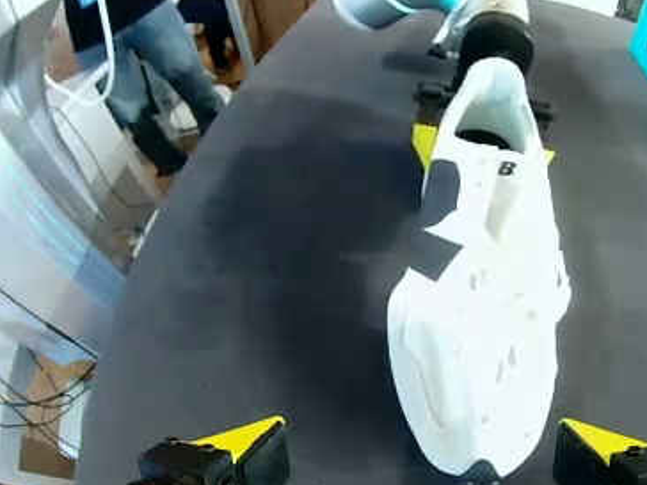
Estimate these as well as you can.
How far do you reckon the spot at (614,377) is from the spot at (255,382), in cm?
It's about 27.5cm.
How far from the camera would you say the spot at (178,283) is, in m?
Its depth is about 0.336m.
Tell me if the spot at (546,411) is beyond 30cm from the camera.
No
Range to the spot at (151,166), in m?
Its depth is about 1.608m.
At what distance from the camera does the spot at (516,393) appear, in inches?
Maybe 6.6in.
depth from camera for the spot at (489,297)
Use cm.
18.2cm, roughly.
